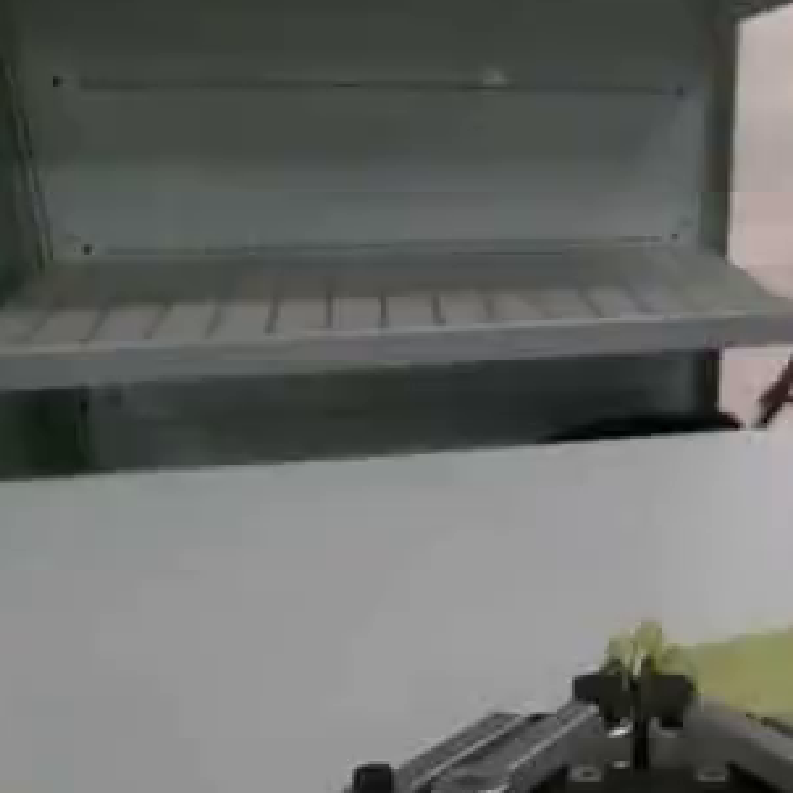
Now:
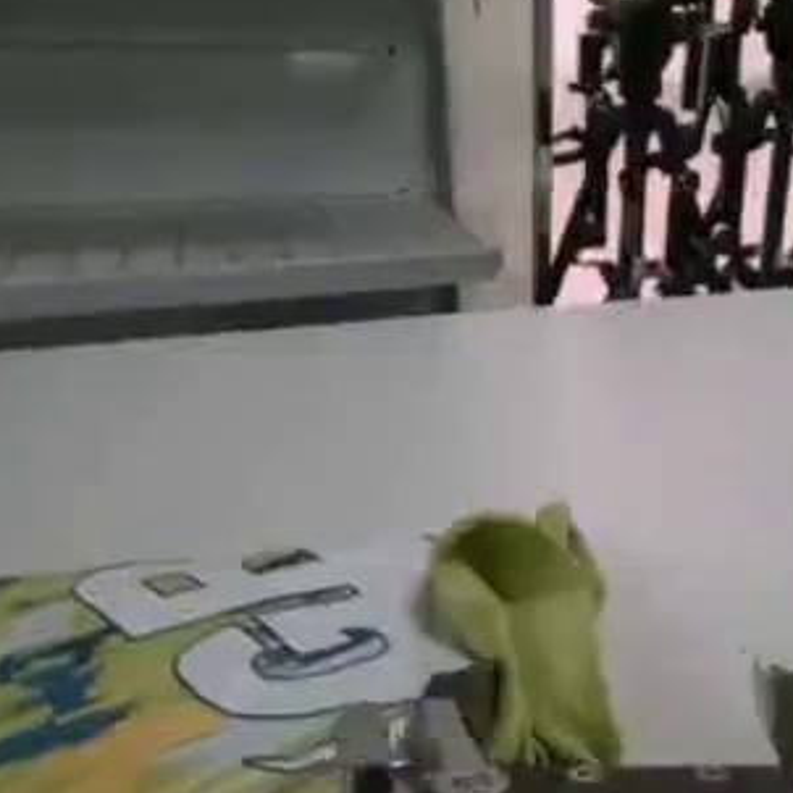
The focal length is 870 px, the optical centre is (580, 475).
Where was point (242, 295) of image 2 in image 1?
[558, 349]
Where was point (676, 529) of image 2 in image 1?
out of view
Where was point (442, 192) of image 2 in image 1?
[717, 237]
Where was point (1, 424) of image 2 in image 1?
[551, 554]
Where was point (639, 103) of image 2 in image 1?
out of view
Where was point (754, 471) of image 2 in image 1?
out of view
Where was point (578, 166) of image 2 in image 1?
out of view
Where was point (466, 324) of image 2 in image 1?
out of view
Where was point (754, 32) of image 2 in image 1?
out of view
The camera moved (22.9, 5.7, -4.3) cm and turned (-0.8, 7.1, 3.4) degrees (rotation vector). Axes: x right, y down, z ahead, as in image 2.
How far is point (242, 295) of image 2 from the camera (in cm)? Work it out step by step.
In image 1: (558, 349)
Lens distortion: small
With the camera's turn undone = (558, 349) rotated by (0.8, -7.1, -3.4) degrees = (441, 340)
Parallax in x = 441 - 242 = 199 px
Pixels from centre = 441 - 580 = -139 px
Depth = (focal length * move right - pixels from centre * move ahead) / parallax = (870 * 22.9 - (-139) * (-4.3)) / 199 = (19923 - 597.7) / 199 = 19325.3 / 199 = 97.1 cm
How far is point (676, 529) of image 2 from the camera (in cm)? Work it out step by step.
In image 1: out of view, so can't triangulate
Depth by eye ~ 35.3 cm
